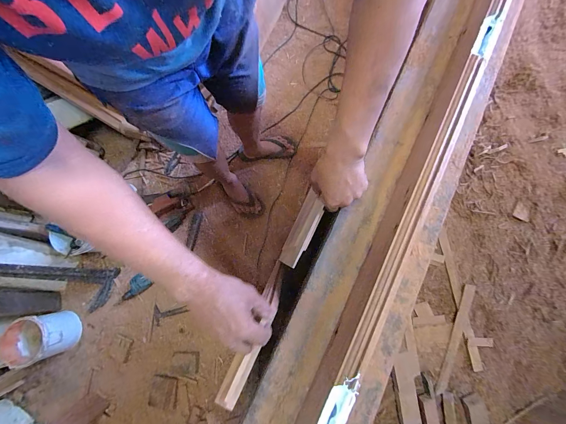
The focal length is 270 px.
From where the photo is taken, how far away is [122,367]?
114.5 centimetres

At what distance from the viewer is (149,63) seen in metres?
0.475

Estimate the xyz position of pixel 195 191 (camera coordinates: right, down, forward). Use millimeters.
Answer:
(-422, -97, 1281)

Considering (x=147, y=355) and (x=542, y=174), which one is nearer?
(x=542, y=174)

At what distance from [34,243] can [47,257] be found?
0.230 ft

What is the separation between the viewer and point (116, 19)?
0.251 metres

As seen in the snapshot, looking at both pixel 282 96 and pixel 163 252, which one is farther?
pixel 282 96

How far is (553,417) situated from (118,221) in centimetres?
114.9

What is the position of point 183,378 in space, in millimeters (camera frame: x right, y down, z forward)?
(-407, 682, 1091)

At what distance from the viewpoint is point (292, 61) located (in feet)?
4.524

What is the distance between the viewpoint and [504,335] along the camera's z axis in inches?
26.93

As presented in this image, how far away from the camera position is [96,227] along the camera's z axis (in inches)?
12.17

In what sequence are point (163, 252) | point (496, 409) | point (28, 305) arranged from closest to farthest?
point (163, 252) → point (496, 409) → point (28, 305)

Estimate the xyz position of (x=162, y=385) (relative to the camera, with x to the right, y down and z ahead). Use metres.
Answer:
(-0.499, 0.717, 1.098)

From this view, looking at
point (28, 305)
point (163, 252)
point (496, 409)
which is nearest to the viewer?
point (163, 252)

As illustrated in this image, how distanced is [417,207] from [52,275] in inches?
51.83

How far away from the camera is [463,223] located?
27.41 inches

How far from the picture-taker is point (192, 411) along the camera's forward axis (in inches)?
41.53

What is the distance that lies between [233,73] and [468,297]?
2.722 feet

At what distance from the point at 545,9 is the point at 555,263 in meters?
0.688

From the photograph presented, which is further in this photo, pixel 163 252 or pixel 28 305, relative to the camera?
pixel 28 305

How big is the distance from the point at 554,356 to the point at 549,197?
428 millimetres

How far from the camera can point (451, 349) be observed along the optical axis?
69.6 cm
